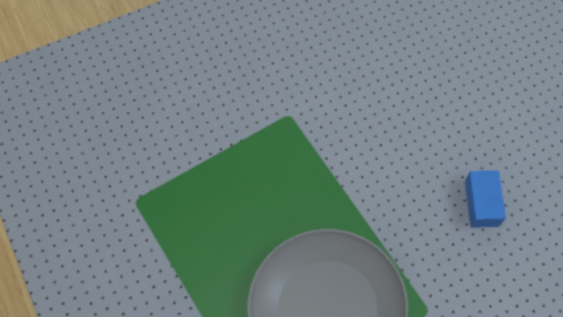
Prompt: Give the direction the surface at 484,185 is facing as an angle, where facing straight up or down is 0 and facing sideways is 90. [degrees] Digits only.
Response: 0

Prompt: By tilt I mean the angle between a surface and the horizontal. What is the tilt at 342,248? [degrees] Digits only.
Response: 29

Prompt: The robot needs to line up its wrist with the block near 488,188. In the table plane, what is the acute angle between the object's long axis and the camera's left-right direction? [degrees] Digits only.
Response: 89

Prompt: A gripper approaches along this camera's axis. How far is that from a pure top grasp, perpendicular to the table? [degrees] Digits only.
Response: 25

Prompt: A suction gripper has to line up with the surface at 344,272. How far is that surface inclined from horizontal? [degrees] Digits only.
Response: 0

